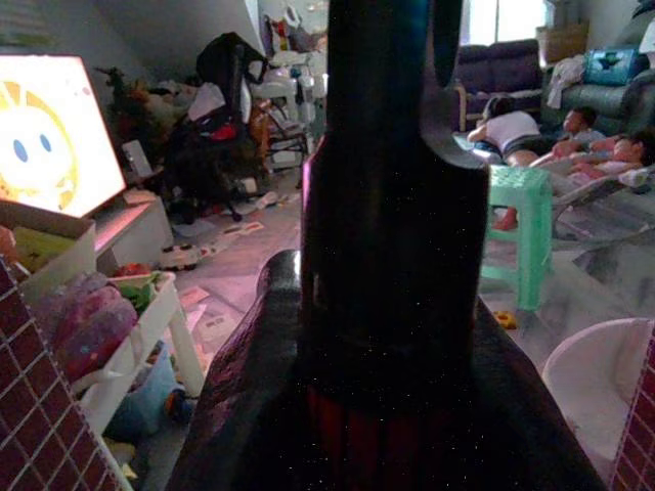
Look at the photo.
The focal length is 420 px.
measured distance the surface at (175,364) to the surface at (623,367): 117 centimeters
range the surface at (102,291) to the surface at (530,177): 124 centimeters
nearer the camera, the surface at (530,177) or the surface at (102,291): the surface at (102,291)
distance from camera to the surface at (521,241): 135 centimeters
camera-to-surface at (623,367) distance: 98 centimeters
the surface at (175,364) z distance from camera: 123 centimeters
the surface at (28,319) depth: 57 centimeters
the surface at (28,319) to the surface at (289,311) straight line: 65 centimeters
